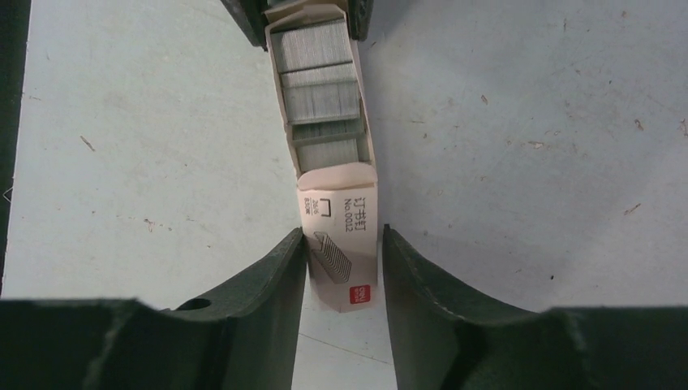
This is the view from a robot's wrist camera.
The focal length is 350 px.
Question: What is the depth value of the surface at x=522, y=186 (millimetres)? Return JSON.
Answer: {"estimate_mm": 145}

Question: Please compute the straight-line distance between the surface at x=417, y=44 and the surface at x=522, y=186. Give it in millimetres. Return JSON.
Answer: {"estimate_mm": 72}

Question: Camera-to-surface at x=566, y=180 range (millimetres)? Return JSON.
Answer: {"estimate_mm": 144}

Question: how far the surface at x=109, y=123 from the surface at x=71, y=179
Give it in millimetres. Return JSON.
Answer: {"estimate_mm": 32}

Question: How far do you reckon the surface at x=311, y=278 is from the surface at x=566, y=180 (millimetres)? Return JSON.
Answer: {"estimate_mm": 112}

